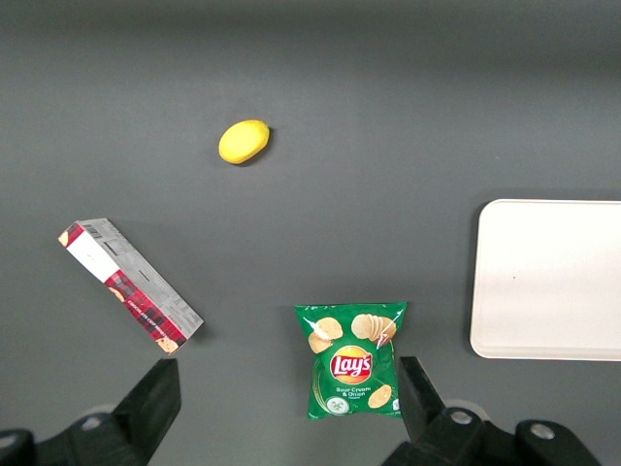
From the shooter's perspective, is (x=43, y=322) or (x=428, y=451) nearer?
(x=428, y=451)

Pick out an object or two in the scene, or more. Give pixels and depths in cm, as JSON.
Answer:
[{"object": "tray", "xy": [553, 282], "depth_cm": 61.0}, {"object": "box", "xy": [131, 283], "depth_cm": 53.6}]

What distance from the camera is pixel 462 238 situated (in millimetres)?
605

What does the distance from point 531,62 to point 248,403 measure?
0.708m

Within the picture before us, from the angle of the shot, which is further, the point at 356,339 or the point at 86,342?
the point at 86,342

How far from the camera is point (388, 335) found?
0.542 m

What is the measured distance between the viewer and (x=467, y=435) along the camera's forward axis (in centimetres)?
9.6

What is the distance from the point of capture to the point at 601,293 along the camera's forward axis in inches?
24.01

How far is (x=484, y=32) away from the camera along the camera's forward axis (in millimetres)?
554

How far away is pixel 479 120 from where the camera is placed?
22.59 inches

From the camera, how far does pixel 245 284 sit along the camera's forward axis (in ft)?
2.027

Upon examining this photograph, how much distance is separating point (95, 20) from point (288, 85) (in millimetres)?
303

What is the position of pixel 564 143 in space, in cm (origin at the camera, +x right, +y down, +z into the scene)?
(38.7, -14.6, 57.6)

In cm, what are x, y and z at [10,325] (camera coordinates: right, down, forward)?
(-51.7, 14.9, 63.9)

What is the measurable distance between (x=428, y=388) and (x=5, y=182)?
2.384 ft

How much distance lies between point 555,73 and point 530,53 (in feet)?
0.160

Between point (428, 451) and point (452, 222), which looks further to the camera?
point (452, 222)

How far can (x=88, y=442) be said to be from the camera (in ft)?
0.315
